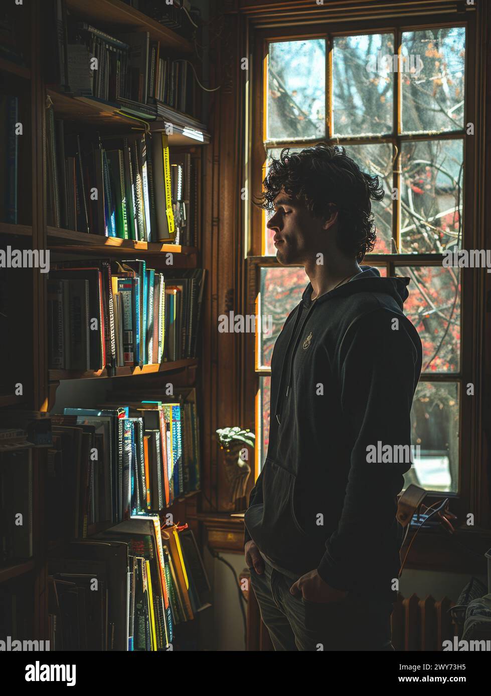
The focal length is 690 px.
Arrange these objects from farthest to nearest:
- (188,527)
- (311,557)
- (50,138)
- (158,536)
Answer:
(188,527), (158,536), (50,138), (311,557)

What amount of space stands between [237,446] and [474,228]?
1099mm

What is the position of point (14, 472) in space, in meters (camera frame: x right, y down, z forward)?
(-0.56, 0.30, 1.68)

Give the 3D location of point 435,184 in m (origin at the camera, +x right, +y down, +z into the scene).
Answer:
(0.66, -0.57, 2.40)

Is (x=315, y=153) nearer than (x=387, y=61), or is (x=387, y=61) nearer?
(x=315, y=153)

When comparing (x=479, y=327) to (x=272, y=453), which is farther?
(x=479, y=327)

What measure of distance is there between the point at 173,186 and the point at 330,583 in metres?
1.51

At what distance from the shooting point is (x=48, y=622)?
5.82ft

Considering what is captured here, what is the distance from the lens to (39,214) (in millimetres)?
1703

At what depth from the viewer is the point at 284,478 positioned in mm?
1528

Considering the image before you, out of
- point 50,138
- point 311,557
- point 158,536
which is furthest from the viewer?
point 158,536

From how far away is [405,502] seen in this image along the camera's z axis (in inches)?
83.2

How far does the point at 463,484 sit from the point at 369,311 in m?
1.24

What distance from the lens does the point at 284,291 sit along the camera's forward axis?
254 centimetres

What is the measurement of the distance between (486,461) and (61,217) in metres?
1.55

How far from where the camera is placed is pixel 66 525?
5.90ft

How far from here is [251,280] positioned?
254 centimetres

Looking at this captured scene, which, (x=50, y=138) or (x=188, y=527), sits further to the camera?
(x=188, y=527)

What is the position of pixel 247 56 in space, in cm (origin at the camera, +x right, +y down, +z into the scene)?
(1, -105, 250)

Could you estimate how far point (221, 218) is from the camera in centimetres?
253

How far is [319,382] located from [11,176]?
89 cm

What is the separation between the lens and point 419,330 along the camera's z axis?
2424 mm

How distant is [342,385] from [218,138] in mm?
1436
